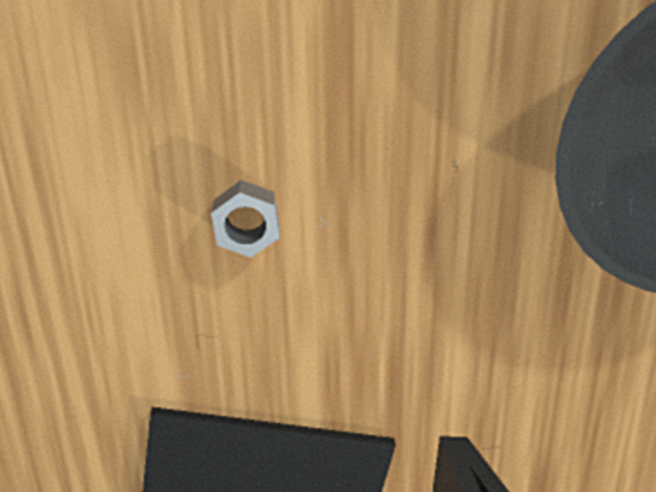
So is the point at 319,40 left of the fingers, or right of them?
Right.
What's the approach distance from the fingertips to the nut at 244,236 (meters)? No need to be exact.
0.10 m.
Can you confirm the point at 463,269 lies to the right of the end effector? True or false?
True.
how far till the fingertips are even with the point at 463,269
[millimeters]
100 mm.
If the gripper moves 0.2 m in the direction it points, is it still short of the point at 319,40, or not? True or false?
False.
